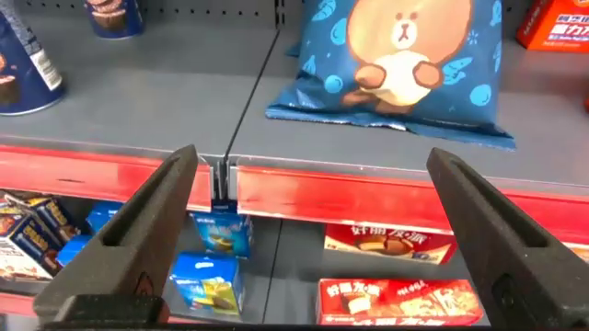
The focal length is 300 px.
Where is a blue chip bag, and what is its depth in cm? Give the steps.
Location: (399, 62)
Endpoints: (301, 48), (499, 73)
Apparent size = √((499 - 301)² + (73 - 48)²) = 200 px
Real size ≈ 17.0 cm
Distance = focal length · real size / apparent size = 300 · 17.0 / 200 = 25.5 cm
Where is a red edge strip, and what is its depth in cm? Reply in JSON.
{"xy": [326, 198], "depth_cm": 24.9}
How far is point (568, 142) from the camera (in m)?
0.268
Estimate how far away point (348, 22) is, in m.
0.254
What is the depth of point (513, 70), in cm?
37.1
